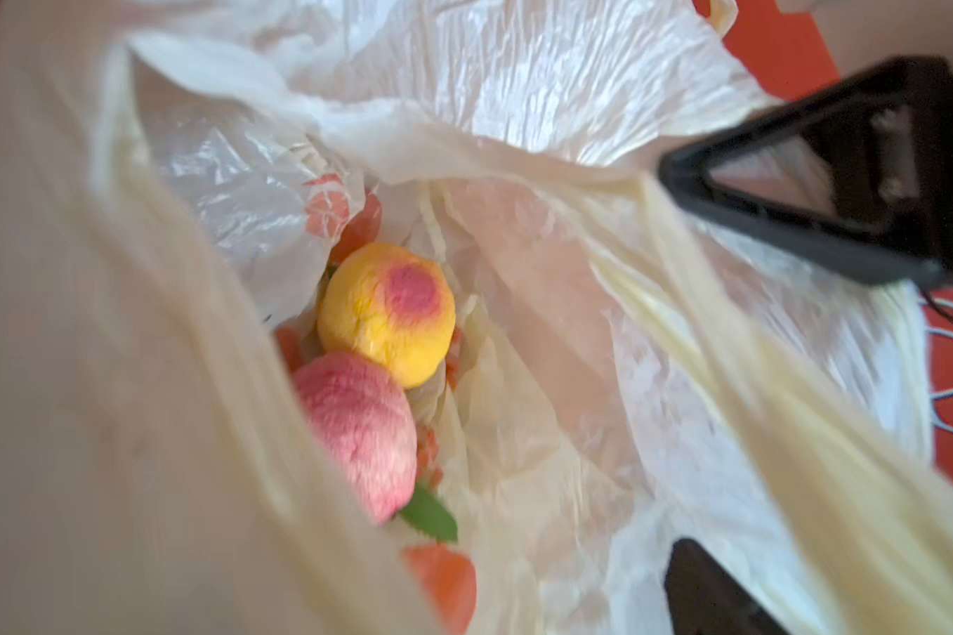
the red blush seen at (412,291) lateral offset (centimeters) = 2.4 left
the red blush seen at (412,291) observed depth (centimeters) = 21.8
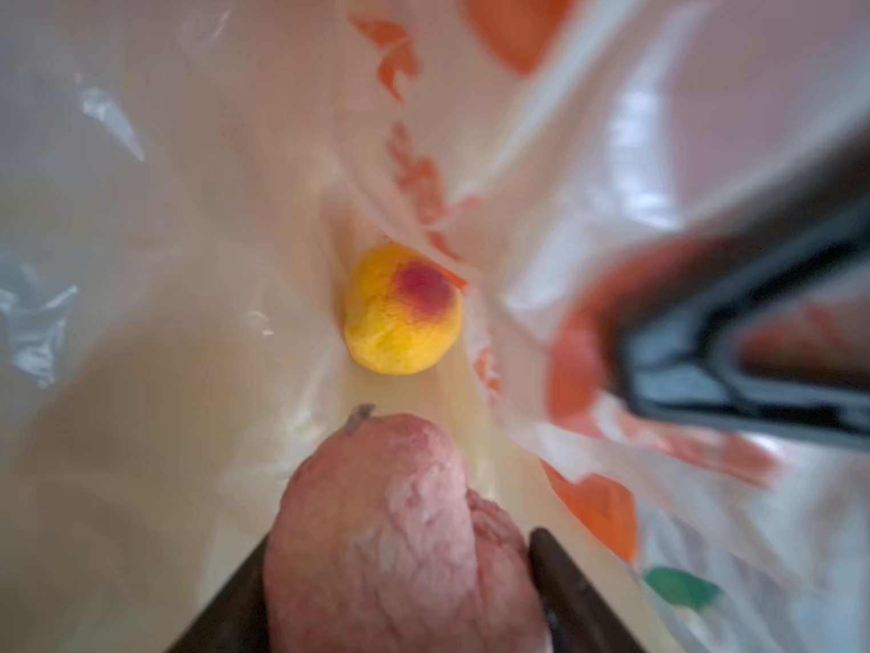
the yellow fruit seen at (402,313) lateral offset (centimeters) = 0.3 left
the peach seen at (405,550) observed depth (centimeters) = 7.1
